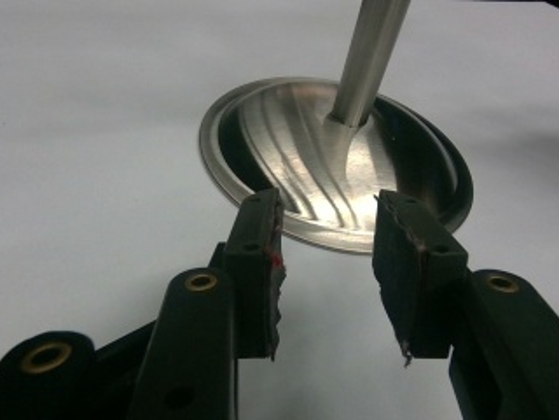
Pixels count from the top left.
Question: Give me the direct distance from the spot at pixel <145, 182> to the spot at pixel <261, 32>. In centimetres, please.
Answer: Around 19.6 centimetres, point to point.

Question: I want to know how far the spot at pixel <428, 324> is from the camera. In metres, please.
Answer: 0.074 metres.

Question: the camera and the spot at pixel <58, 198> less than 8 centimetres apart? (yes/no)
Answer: No.

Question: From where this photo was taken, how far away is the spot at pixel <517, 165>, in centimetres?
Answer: I'd say 22.6 centimetres.

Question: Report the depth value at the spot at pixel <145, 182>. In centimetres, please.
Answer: Close to 16.7 centimetres.

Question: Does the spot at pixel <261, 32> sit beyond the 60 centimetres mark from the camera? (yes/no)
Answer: No.

